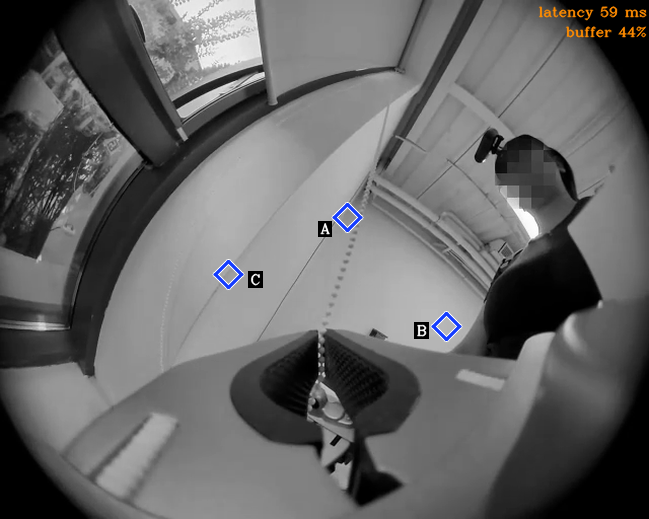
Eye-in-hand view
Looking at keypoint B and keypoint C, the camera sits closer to keypoint C.
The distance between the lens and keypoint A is 1.99 m.
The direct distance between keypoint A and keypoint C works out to 1.93 m.
